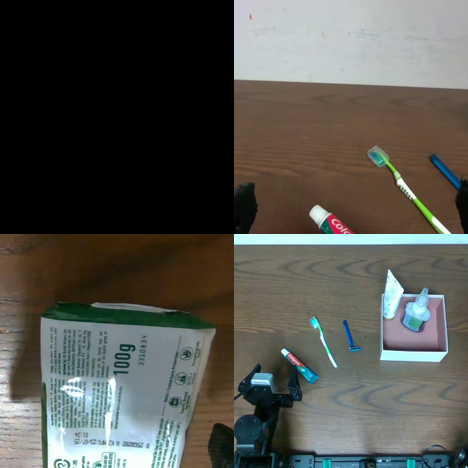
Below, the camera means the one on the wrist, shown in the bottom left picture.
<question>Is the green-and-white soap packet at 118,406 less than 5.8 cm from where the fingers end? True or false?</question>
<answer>True.</answer>
